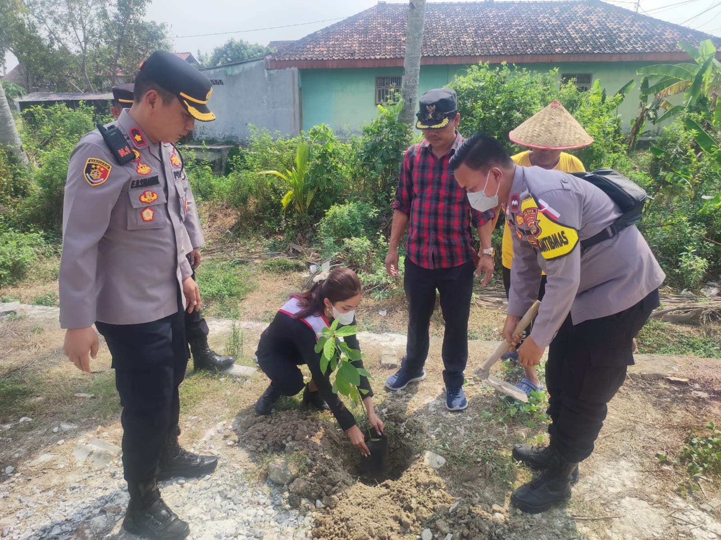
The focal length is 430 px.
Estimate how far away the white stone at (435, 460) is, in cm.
245.8
